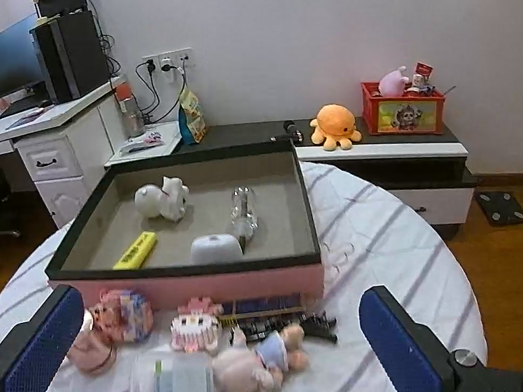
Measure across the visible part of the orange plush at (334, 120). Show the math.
Real size ≈ 15.2 cm
Endpoints: (333, 104), (336, 146)
Apparent size = √((336 − 333)² + (146 − 104)²) = 42 px
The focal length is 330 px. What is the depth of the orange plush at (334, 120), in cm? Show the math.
Depth = focal length × real size ÷ apparent size = 330 × 15.2 ÷ 42 = 119.4 cm
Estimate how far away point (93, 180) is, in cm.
128.5
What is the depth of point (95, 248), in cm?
40.8
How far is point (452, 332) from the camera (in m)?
0.214
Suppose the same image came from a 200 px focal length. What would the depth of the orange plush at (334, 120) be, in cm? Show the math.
Depth = focal length × real size ÷ apparent size = 200 × 15.2 ÷ 42 = 72.4 cm
